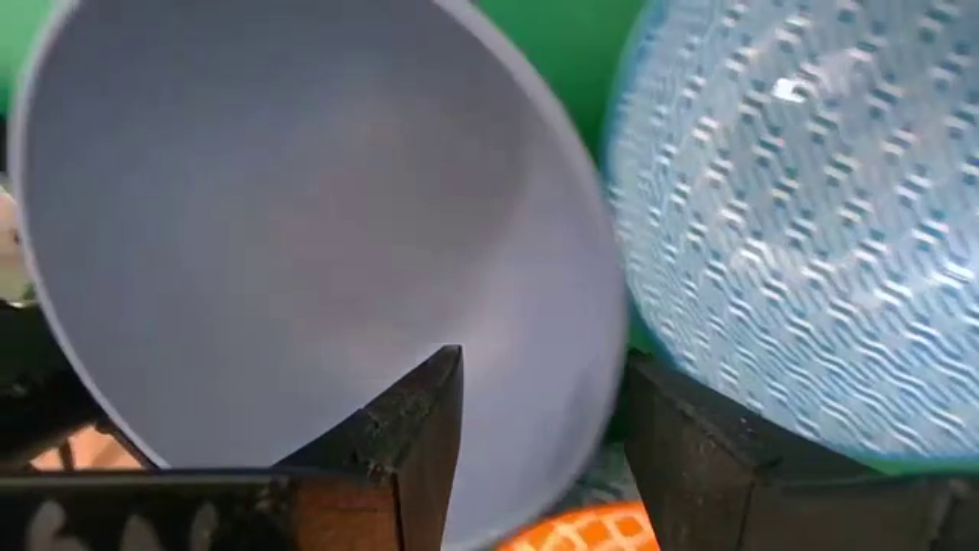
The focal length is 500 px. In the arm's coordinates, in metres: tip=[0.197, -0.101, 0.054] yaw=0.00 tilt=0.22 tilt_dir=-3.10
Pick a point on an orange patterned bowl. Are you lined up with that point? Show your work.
Orange patterned bowl: pixel (609, 527)
Spot straight below the gripper: (546, 341)
Offset right in the image ~ 0.020 m
Offset up in the image ~ -0.057 m
Image right, in the arm's axes = (cos(yaw), sin(yaw)) = (cos(0.00), sin(0.00)) = (1.000, 0.000)
Image up, in the arm's axes = (-sin(yaw), cos(yaw)) = (0.000, 1.000)
Move = offset right * image right + offset up * image up = 0.020 * (1.000, 0.000) + (-0.057) * (0.000, 1.000) = (0.020, -0.057) m
Target = tip + move = (0.197, -0.101) + (0.020, -0.057) = (0.217, -0.158) m
Length of the move = sqrt(0.020**2 + (-0.057)**2) = 0.060 m
Lined up (within 0.02 m)? 0.060 >= 0.02, so no
